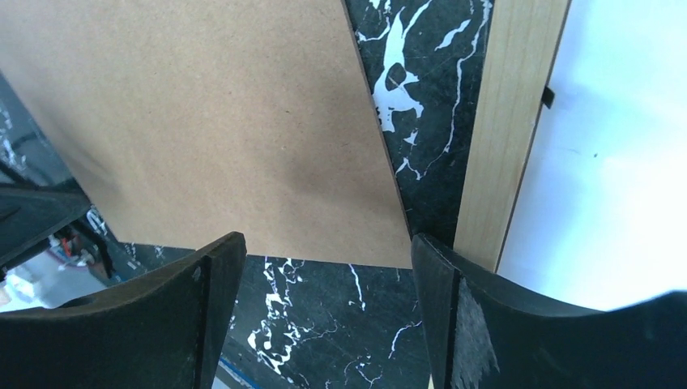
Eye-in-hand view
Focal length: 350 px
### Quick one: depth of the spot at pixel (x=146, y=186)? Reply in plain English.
It's roughly 25.0 cm from the lens.

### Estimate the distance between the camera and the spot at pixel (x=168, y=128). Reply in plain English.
It's roughly 20.0 cm from the lens.

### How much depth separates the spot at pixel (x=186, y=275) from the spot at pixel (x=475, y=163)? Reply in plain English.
2.2 cm more distance.

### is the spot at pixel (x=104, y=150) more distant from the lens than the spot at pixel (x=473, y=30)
yes

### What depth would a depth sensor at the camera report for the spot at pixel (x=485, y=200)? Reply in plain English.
The spot at pixel (x=485, y=200) sits about 12.1 cm away.

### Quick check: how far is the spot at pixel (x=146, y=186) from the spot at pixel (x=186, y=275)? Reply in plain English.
About 18.7 cm apart.

